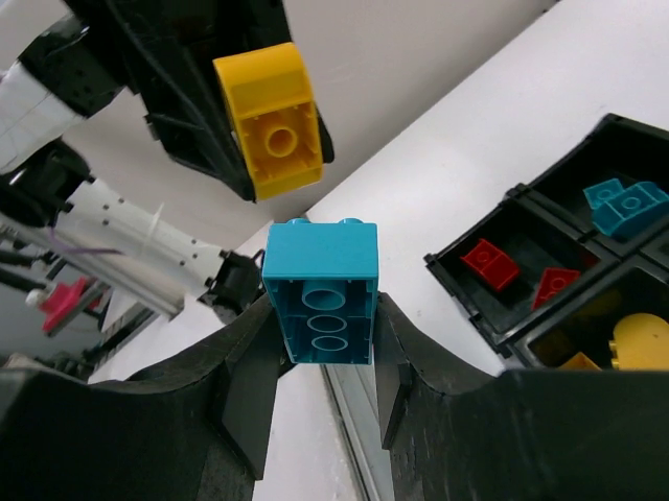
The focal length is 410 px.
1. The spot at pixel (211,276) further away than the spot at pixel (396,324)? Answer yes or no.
Yes.
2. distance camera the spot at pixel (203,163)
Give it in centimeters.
Approximately 20.6 centimeters.
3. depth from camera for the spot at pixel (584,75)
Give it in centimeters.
Approximately 58.5 centimeters.
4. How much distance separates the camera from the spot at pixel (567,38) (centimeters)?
Approximately 66.3 centimeters.
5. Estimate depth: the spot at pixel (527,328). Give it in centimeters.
Approximately 33.4 centimeters.
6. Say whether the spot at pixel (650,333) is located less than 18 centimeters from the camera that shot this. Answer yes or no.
No.
